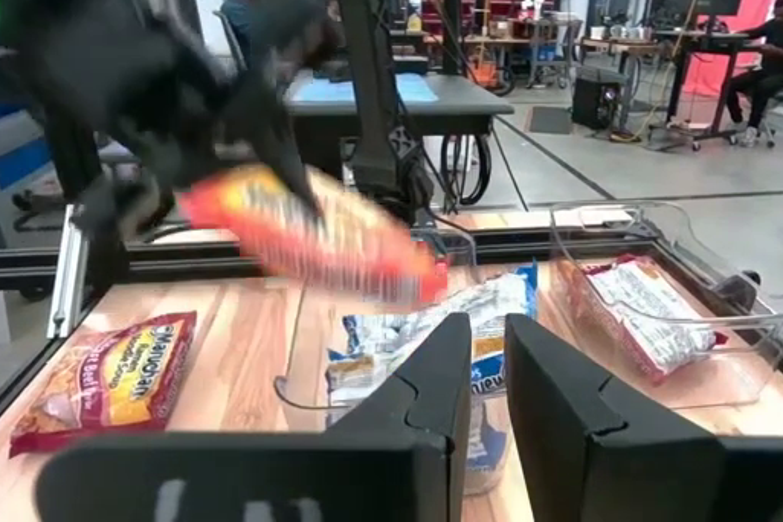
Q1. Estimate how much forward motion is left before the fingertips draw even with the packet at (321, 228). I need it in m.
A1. 0.173 metres

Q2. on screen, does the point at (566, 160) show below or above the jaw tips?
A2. above

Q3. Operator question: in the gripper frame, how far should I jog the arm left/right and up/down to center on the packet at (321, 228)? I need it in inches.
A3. 3.1 inches left / 1.2 inches down

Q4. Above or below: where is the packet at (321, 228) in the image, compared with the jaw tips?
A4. above

